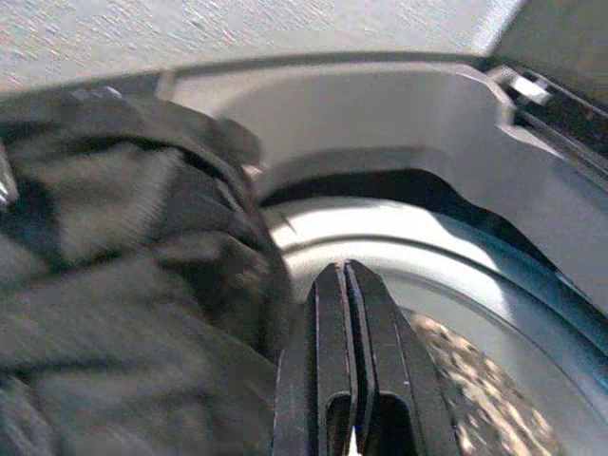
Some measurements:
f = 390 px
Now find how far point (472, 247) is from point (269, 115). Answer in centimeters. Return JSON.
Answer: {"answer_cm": 23.1}
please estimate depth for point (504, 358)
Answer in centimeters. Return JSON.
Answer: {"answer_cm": 37.7}
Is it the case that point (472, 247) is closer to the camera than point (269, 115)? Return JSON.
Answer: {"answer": false}
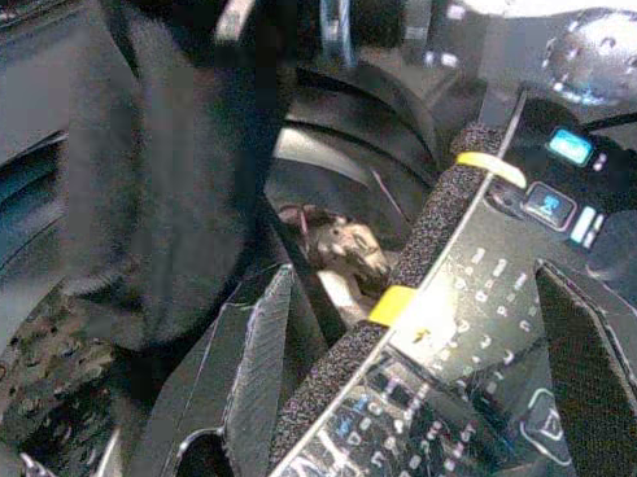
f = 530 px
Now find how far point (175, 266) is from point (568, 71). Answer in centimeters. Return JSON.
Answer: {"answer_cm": 18.0}
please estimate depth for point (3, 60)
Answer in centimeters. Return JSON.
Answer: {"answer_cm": 29.6}
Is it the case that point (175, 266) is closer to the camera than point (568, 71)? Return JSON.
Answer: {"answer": false}
